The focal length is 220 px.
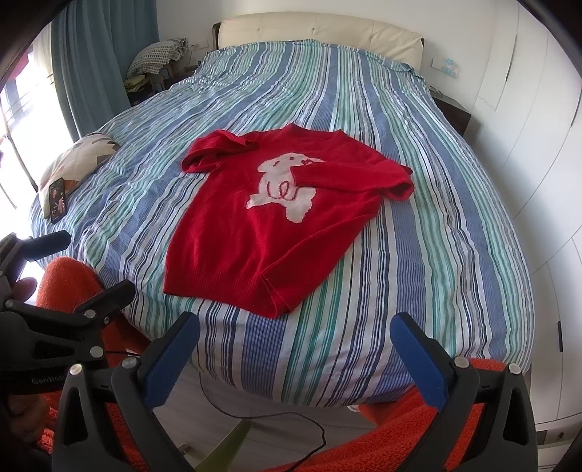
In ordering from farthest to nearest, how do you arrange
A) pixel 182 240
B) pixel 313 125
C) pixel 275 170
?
1. pixel 313 125
2. pixel 275 170
3. pixel 182 240

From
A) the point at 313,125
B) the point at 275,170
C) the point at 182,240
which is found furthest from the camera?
the point at 313,125

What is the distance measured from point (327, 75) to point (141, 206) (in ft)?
3.94

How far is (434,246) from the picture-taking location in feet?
1.14

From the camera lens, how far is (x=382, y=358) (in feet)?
0.85

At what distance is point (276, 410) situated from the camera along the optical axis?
1.781ft

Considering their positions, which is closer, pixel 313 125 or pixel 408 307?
pixel 408 307

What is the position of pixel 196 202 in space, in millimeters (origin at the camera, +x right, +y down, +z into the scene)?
(-184, -87, 380)

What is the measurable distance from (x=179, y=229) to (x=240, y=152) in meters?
0.24

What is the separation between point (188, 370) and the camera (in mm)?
603

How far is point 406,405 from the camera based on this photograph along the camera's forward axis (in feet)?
0.76

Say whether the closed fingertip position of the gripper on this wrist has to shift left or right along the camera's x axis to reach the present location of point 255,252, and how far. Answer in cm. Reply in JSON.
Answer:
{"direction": "left", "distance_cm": 5.9}

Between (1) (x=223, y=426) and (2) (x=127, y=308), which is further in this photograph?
(1) (x=223, y=426)

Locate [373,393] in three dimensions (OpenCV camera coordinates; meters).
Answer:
(0.114, 0.213, 0.264)

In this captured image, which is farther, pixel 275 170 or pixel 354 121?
pixel 354 121

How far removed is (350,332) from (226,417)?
0.57 meters

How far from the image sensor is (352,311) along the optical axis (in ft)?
0.94

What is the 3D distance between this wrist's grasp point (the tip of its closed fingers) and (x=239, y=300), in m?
0.18

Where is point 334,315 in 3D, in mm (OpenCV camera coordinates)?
(51, 88, 283)

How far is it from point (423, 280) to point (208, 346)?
344 mm

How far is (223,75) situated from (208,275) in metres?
1.44

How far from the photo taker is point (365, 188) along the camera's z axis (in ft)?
1.29

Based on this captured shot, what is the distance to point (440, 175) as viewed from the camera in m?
0.46

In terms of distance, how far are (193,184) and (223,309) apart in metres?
0.28

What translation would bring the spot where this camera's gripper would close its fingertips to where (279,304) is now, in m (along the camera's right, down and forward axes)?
(-0.021, 0.033, 0.147)

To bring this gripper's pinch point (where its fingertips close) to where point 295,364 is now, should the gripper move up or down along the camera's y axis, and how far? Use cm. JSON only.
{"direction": "down", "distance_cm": 11.9}

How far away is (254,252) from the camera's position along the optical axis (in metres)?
0.32
